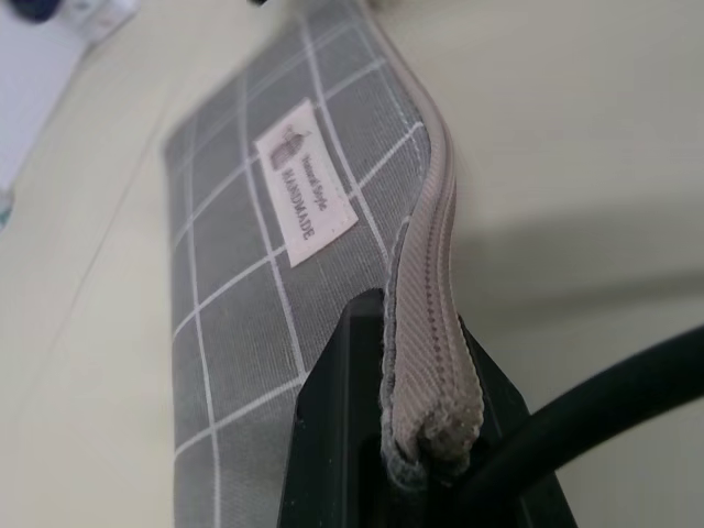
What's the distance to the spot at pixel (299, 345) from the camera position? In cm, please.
The depth is 11.6 cm.
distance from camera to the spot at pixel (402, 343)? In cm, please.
Estimated at 6.4 cm.
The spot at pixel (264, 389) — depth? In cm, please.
Estimated at 11.8 cm.
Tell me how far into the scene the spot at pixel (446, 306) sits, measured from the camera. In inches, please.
2.7 in.
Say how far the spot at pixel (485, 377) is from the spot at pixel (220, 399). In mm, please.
Just about 87 mm.
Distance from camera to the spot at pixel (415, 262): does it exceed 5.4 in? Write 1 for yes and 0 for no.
0
